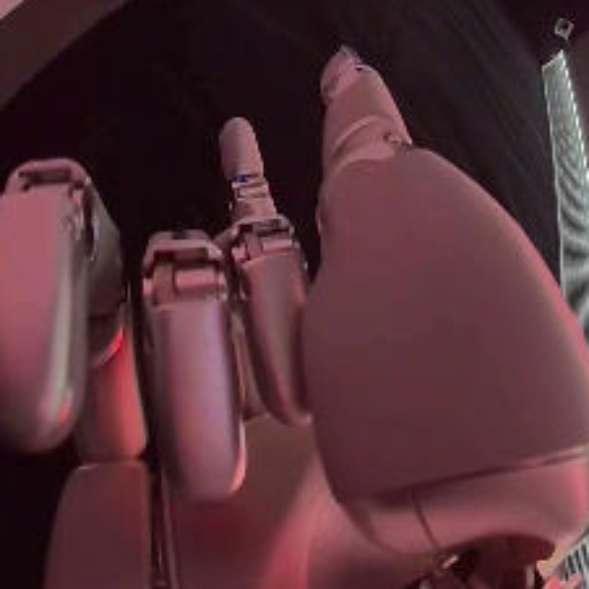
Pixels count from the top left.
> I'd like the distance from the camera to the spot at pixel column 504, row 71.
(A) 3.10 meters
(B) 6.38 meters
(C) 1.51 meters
(C) 1.51 meters
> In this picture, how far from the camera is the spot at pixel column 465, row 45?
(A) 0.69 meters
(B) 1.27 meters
(B) 1.27 meters
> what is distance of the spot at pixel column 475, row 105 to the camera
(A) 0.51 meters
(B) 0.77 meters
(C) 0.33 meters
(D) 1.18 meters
(D) 1.18 meters
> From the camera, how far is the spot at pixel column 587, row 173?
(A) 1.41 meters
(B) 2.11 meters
(A) 1.41 meters
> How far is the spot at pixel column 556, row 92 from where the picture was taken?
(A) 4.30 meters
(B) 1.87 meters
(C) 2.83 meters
(B) 1.87 meters
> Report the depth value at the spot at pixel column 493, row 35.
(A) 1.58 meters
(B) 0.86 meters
(A) 1.58 meters
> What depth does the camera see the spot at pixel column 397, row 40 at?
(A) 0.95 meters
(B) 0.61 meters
(A) 0.95 meters
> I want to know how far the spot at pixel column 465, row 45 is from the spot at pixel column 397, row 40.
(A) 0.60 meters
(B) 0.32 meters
(A) 0.60 meters
